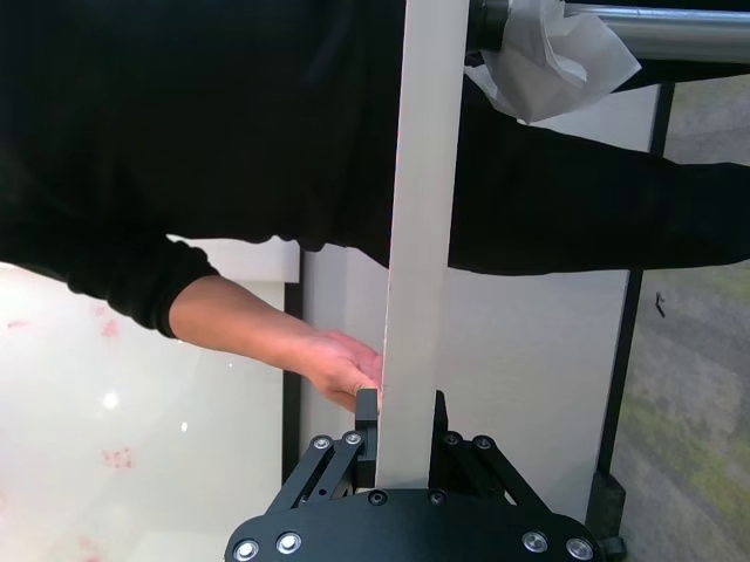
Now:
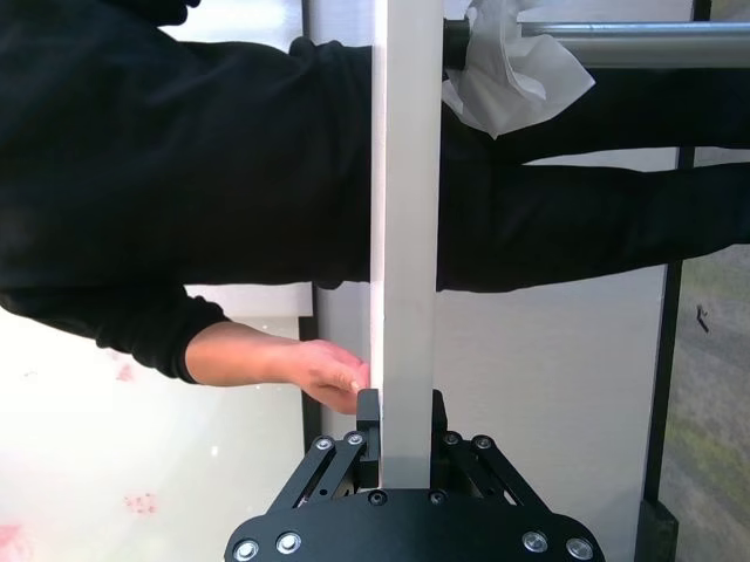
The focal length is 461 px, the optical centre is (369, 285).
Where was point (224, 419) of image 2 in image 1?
[205, 380]
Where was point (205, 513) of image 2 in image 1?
[181, 471]
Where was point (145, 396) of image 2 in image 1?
[128, 353]
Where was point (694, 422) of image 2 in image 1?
[646, 399]
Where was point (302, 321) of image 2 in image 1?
[288, 288]
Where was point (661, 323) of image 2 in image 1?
[623, 309]
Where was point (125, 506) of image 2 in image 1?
[103, 460]
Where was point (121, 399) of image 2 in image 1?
[103, 355]
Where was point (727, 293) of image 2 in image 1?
[682, 281]
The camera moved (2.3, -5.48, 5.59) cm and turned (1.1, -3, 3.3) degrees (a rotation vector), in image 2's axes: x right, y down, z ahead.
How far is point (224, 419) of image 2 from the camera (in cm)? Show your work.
Same point in image 1: (205, 380)
Lens distortion: small
Corrected for the turn = (205, 380) rotated by (-1.1, 3, -3.3) degrees = (237, 396)
Parallax in y = 396 − 419 = -23 px
Pixels from centre = 396 − 285 = 111 px
Depth = (focal length × move down − pixels from centre × move ahead) ÷ parallax = (461 × (-5.48) − 111 × 5.59) ÷ (-23) = (-2526.28 − 620.49) ÷ (-23) = -3146.77 ÷ (-23) = 136.8 cm
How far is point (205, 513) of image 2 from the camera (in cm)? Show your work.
Same point in image 1: (181, 471)
Lens distortion: small
Corrected for the turn = (181, 471) rotated by (-1.1, 3, -3.3) degrees = (218, 487)
Parallax in y = 487 − 513 = -26 px
Pixels from centre = 487 − 285 = 202 px
Depth = (focal length × move down − pixels from centre × move ahead) ÷ parallax = (461 × (-5.48) − 202 × 5.59) ÷ (-26) = (-2526.28 − 1129.18) ÷ (-26) = -3655.46 ÷ (-26) = 140.6 cm
